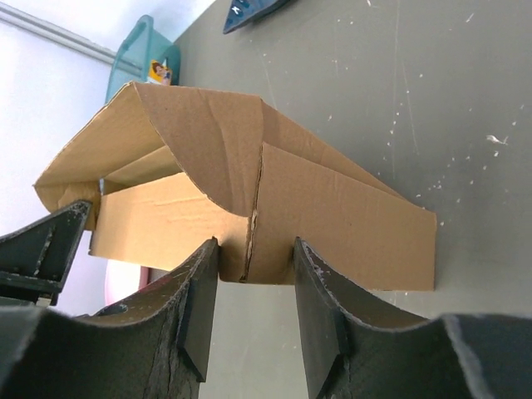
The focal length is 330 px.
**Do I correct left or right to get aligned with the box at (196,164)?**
Left, no doubt.

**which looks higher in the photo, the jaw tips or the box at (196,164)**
In the photo, the box at (196,164) appears higher than the jaw tips.

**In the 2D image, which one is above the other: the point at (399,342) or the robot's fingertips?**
In the 2D image, the robot's fingertips are above the point at (399,342).

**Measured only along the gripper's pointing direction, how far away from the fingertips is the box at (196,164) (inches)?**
0.6 in forward.

